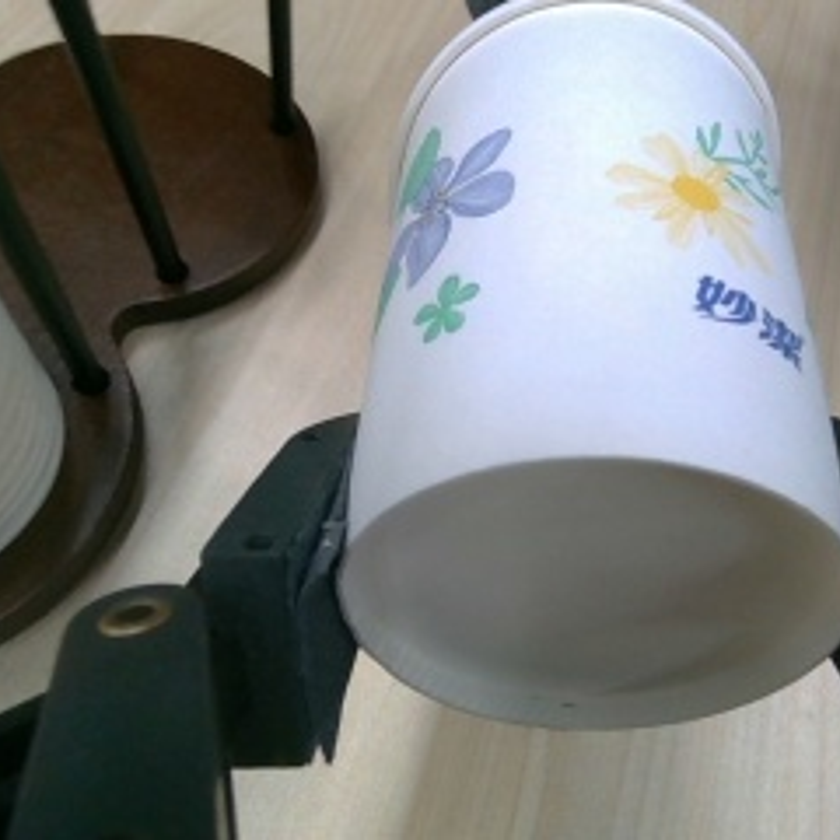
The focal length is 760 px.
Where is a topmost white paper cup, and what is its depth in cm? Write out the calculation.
Position in the image: (603, 565)
Opposite edges: (372, 364), (817, 364)
Size in the image = 817 - 372 = 445 px
Physical size ≈ 4.3 cm
Depth = focal length · physical size / size in the image = 760 · 4.3 / 445 = 7.3 cm
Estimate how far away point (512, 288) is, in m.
0.069
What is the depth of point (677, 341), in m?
0.063
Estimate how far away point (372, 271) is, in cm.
23.1
